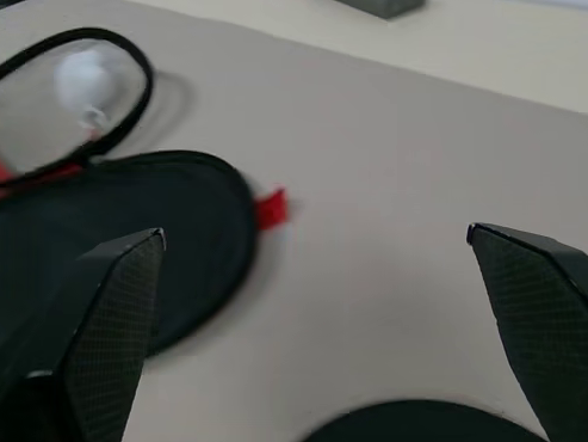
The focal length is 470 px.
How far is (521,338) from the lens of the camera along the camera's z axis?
0.086m

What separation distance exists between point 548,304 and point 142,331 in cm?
7.1

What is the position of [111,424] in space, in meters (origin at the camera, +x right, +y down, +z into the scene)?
(-0.028, 0.031, 0.072)

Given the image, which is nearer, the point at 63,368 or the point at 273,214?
the point at 63,368

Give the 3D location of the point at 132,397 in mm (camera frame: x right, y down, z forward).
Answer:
(-28, 31, 82)

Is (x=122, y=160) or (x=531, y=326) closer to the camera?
(x=531, y=326)

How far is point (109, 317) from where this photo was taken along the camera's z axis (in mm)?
71

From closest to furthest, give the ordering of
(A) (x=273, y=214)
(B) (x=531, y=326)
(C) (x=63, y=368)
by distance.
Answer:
(C) (x=63, y=368), (B) (x=531, y=326), (A) (x=273, y=214)

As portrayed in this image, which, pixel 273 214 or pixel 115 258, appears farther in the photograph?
pixel 273 214

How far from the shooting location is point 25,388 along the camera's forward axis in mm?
56

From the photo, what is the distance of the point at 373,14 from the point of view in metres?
0.530

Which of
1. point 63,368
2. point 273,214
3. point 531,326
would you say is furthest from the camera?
point 273,214

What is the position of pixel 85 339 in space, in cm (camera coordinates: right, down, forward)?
(-2.8, 1.6, 6.3)

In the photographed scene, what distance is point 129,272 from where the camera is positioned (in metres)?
0.082

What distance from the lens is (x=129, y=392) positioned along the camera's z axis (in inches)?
3.16

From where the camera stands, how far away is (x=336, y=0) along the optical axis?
1.862ft

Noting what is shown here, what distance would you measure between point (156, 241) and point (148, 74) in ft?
1.075

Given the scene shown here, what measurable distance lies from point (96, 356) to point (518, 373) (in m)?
0.073

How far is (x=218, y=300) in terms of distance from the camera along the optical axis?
0.238 metres

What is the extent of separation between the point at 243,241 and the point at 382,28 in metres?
0.346

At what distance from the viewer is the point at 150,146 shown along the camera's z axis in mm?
357
